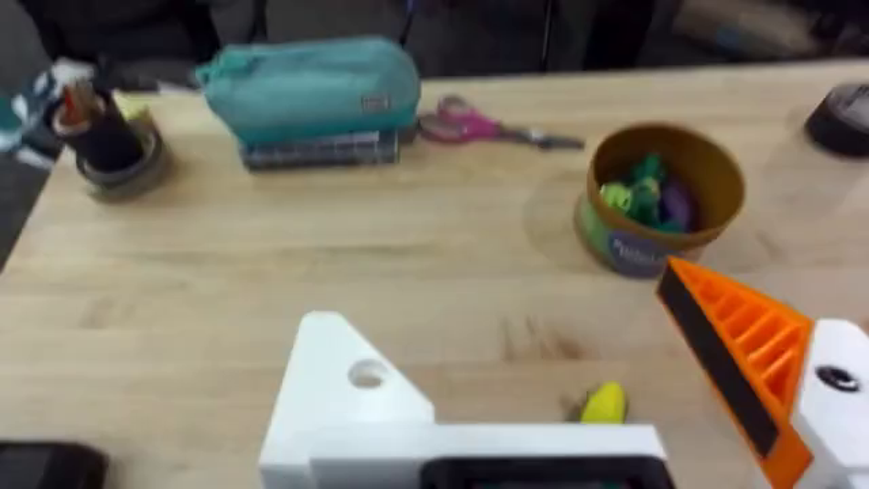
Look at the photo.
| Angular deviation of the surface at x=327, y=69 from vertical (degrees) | 45 |
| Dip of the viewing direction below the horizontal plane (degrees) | 58 |
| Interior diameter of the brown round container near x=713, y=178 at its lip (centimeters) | 13 |
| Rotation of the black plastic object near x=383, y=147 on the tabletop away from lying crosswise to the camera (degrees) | 3 |
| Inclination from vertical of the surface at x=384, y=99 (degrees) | 15 |
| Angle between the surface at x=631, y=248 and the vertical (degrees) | 7 |
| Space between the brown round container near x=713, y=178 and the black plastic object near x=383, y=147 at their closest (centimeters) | 21 |
